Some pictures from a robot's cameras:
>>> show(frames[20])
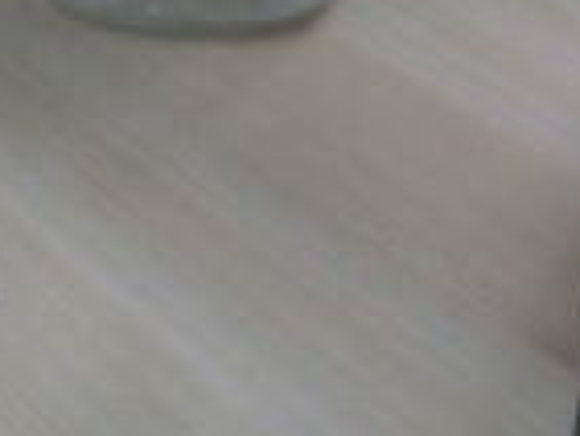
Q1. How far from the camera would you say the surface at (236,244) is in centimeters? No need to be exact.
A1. 17

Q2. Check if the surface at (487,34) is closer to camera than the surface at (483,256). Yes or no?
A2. no

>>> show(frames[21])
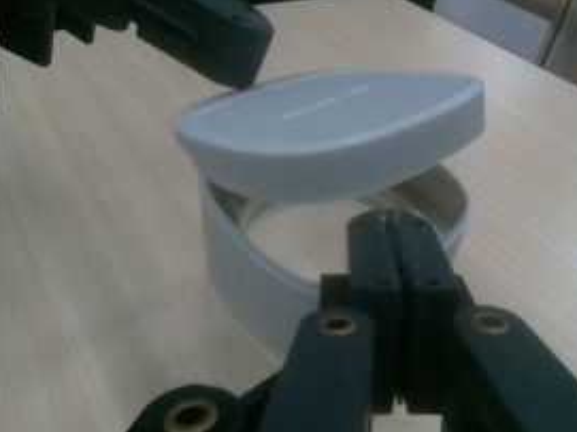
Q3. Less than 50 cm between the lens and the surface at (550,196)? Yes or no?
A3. yes

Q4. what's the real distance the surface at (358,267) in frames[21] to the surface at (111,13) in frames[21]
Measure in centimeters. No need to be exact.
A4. 12

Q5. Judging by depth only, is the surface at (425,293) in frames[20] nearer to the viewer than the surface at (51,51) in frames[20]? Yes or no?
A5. yes

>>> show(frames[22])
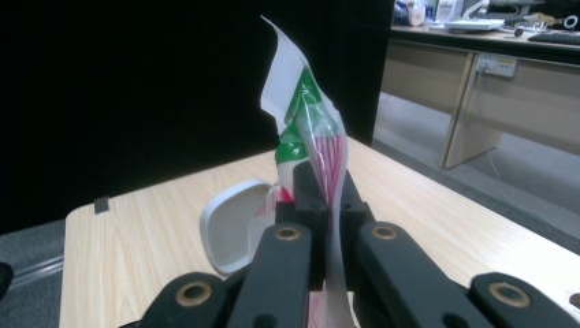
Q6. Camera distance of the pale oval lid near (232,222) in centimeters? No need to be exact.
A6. 24

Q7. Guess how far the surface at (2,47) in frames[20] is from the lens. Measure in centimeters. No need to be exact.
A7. 20

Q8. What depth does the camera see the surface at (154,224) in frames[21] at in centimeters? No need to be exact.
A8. 27

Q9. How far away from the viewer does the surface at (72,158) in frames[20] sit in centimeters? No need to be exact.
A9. 18

